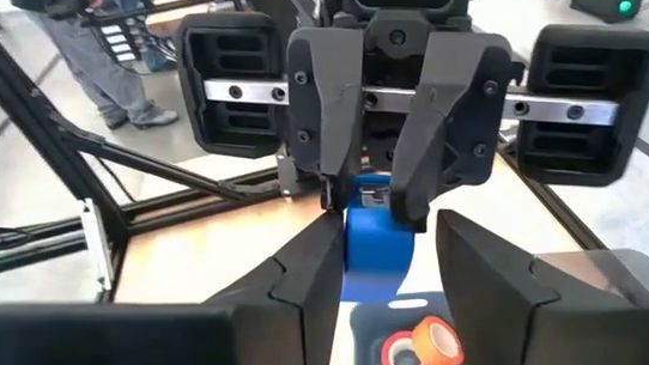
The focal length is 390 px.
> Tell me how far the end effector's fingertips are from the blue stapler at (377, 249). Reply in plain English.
The distance from the fingertips to the blue stapler at (377, 249) is 9 mm.
